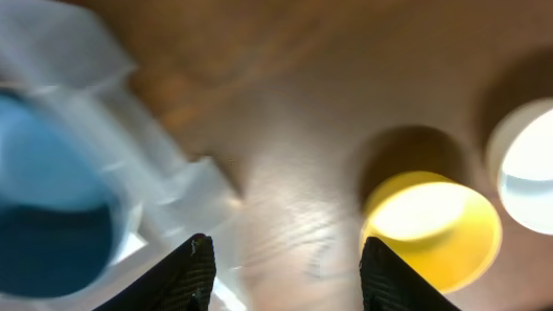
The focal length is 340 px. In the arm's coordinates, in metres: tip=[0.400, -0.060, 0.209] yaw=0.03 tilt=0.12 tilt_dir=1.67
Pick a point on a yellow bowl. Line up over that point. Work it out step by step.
Yellow bowl: at (434, 219)
Spot straight below the gripper: (287, 102)
Offset right in the picture ≈ 0.149 m
Offset up in the picture ≈ -0.119 m
Picture right, in the arm's axes = (cos(yaw), sin(yaw)) = (cos(0.03), sin(0.03)) = (1.000, 0.030)
Picture up, in the arm's axes = (-sin(yaw), cos(yaw)) = (-0.030, 1.000)
Move = offset right · picture right + offset up · picture up = 0.149 · (1.000, 0.030) + (-0.119) · (-0.030, 1.000) = (0.153, -0.115) m
New position = tip + move = (0.400, -0.060) + (0.153, -0.115) = (0.553, -0.175) m
Length of the move = √(0.153² + (-0.115)²) = 0.191 m
Lined up before the move (within 0.02 m)? 0.191 ≥ 0.02, so no
